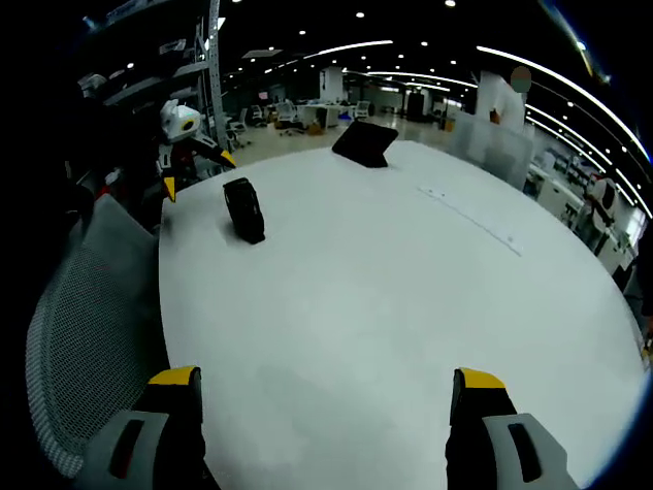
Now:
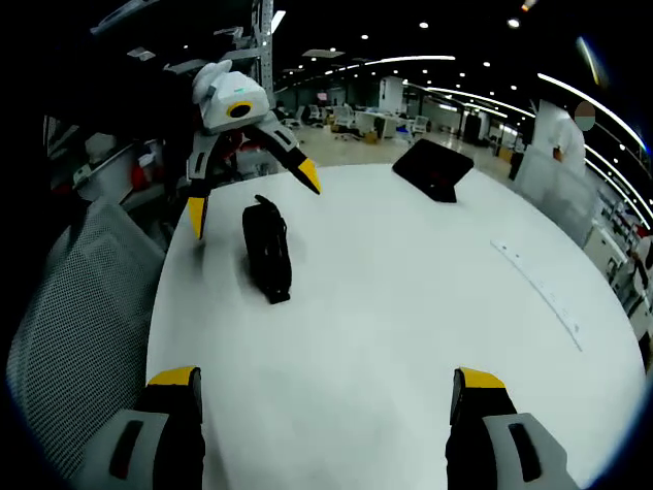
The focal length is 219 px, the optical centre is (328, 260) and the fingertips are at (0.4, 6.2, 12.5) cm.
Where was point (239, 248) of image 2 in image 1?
[221, 218]
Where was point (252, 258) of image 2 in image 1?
[234, 217]
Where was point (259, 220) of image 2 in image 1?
[237, 188]
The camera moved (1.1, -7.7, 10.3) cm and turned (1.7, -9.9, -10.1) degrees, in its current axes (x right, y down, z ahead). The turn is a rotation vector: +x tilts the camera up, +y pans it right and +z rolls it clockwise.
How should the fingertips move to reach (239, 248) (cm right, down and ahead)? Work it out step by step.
In image 1: (221, 218)
Lens distortion: too large to triangulate
Estimated depth ≈ 31.1 cm
Right of the camera ≈ -13.3 cm
Down from the camera ≈ -1.9 cm
From the fingertips = (right, down, depth) − fingertips = (-13.3, -1.9, 31.1) − (0.4, 6.2, 12.5) = (-13.7, -8.1, 18.6) cm
Between the fingers? no
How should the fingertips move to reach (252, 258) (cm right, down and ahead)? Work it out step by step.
In image 1: (234, 217)
Lens distortion: too large to triangulate
Estimated depth ≈ 25.5 cm
Right of the camera ≈ -9.2 cm
Down from the camera ≈ -0.3 cm
From the fingertips = (right, down, depth) − fingertips = (-9.2, -0.3, 25.5) − (0.4, 6.2, 12.5) = (-9.6, -6.5, 13.0) cm
Between the fingers? no
